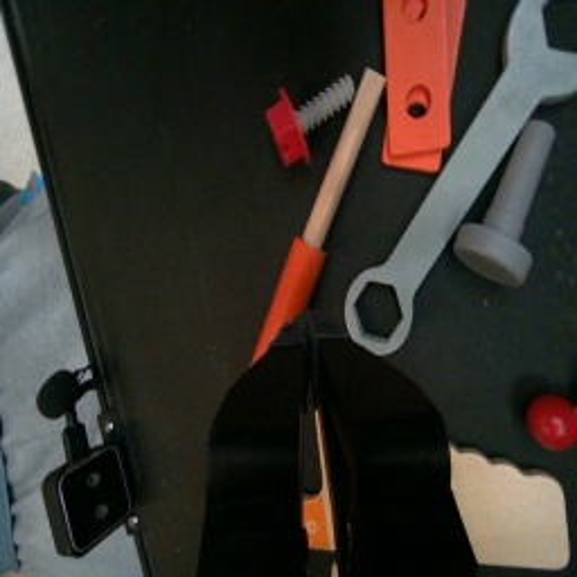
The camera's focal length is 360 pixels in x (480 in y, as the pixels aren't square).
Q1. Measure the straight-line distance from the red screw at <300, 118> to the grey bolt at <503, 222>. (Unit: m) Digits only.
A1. 0.107

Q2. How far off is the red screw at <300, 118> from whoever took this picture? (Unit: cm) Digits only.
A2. 19.2

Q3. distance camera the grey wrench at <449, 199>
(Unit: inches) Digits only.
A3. 7.0

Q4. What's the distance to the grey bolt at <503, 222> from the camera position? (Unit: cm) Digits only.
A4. 15.9

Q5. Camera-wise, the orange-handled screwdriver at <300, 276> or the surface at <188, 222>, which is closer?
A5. orange-handled screwdriver at <300, 276>

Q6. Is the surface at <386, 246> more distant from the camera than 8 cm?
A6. yes

